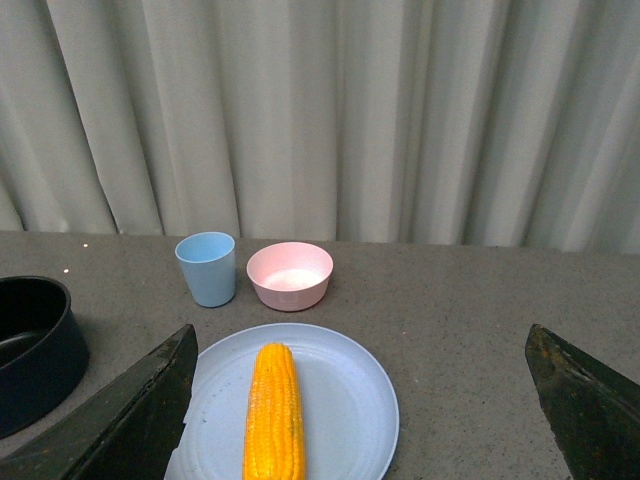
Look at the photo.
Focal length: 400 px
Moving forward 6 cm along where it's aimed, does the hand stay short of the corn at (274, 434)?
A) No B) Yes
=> B
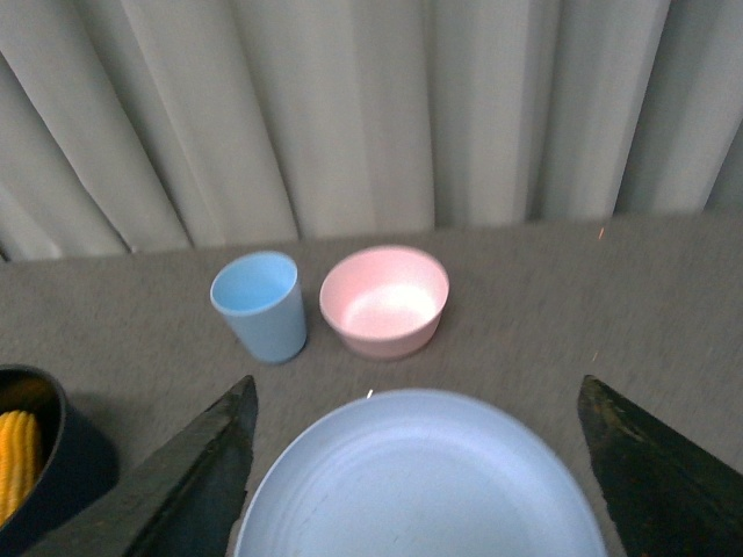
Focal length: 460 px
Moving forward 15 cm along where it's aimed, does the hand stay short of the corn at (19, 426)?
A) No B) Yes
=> B
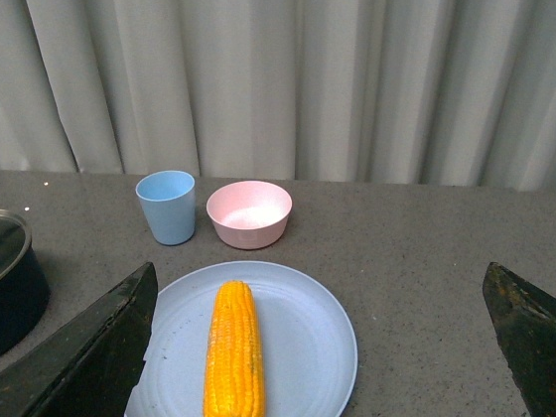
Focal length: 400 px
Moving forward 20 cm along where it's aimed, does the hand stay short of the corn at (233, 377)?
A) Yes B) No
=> B
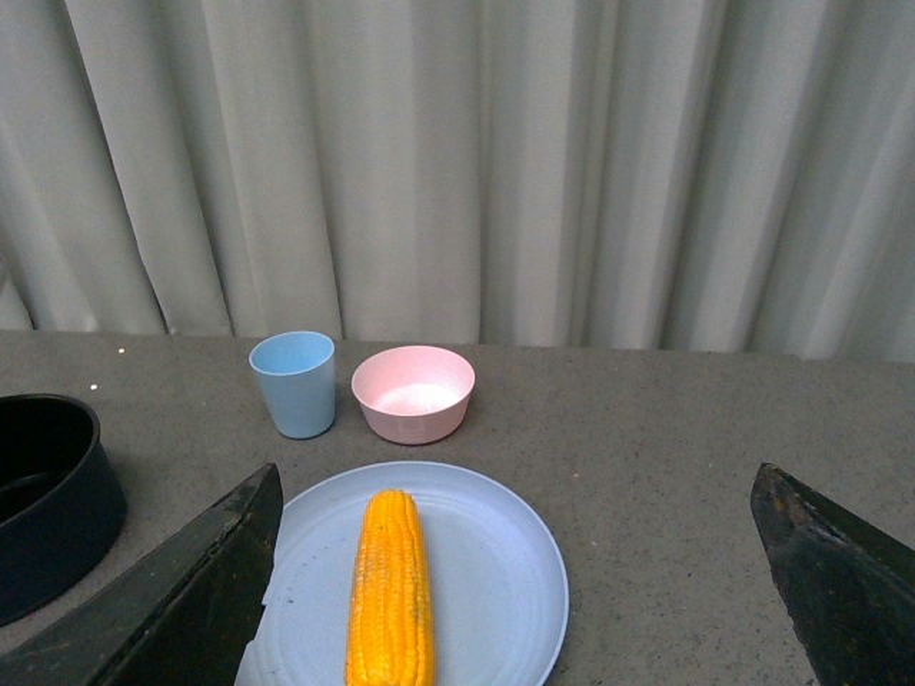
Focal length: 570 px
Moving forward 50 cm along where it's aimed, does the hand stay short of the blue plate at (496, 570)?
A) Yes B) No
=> B
